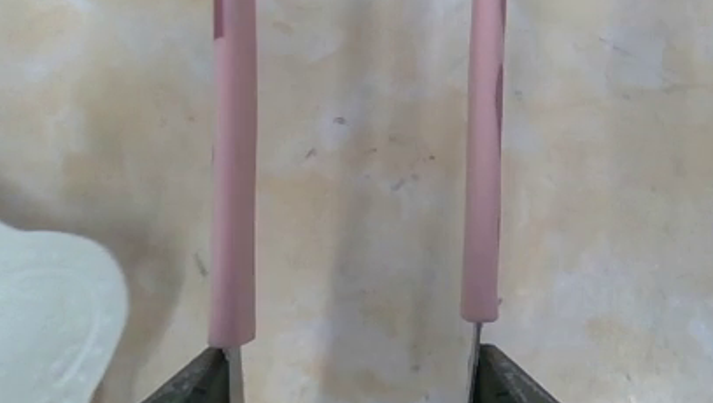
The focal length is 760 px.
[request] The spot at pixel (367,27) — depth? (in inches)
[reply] 8.5
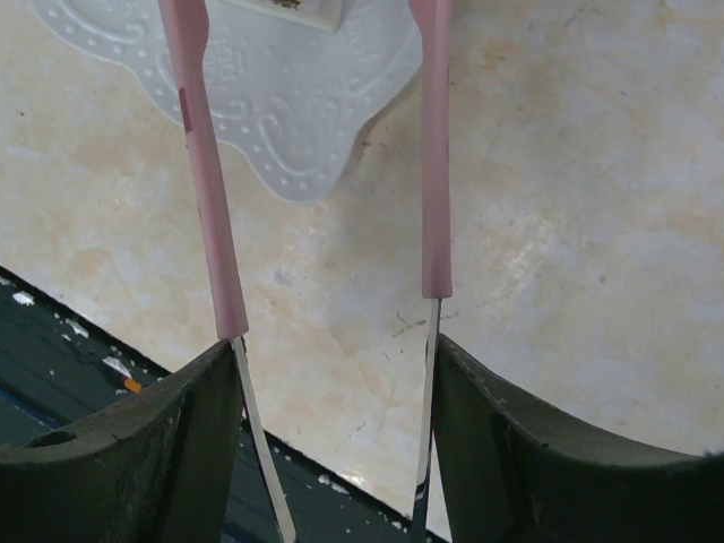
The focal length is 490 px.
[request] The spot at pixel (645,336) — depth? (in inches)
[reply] 8.6
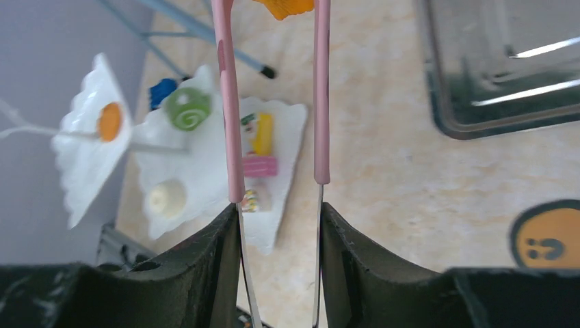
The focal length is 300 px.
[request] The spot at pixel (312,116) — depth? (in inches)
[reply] 18.6
